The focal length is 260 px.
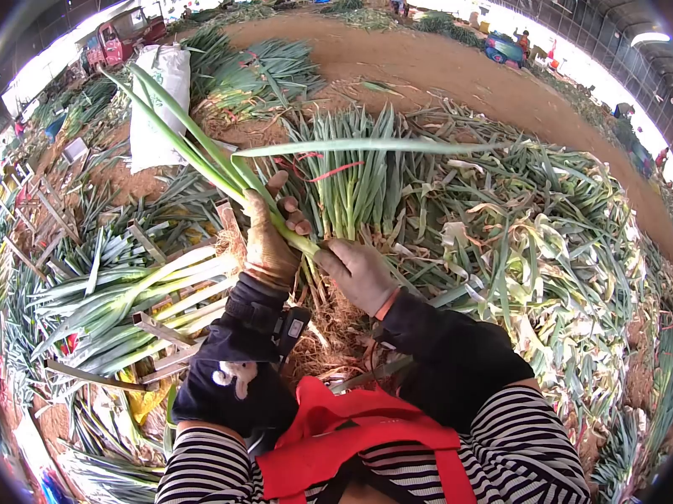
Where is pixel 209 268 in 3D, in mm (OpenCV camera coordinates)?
(-379, 50, 705)

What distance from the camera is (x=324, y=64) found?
198.5 centimetres

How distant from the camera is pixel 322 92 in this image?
157.2 cm

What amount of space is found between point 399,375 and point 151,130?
1.564 metres

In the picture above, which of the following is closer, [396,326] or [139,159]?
[396,326]

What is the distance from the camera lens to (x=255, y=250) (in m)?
0.323

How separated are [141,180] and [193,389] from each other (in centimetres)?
145.9

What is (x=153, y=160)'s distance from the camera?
3.572ft

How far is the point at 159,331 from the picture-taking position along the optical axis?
501 millimetres

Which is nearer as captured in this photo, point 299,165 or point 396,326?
point 396,326

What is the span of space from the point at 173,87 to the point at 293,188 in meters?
0.902

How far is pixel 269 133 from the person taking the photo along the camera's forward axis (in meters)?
1.329

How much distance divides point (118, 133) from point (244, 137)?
53.11 inches

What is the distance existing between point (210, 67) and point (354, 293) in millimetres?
1827

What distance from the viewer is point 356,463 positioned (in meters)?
0.209

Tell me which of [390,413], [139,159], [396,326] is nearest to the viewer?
[396,326]

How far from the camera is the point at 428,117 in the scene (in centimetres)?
147.0

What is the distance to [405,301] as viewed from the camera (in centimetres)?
32.9

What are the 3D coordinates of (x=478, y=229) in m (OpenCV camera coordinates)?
(0.542, -0.085, 0.877)

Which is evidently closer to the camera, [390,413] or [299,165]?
[390,413]

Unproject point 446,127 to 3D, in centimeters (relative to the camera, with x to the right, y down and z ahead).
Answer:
(70.5, -80.0, 140.7)

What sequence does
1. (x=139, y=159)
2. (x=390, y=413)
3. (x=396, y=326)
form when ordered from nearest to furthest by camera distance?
(x=396, y=326)
(x=390, y=413)
(x=139, y=159)

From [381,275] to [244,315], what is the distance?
0.612 ft
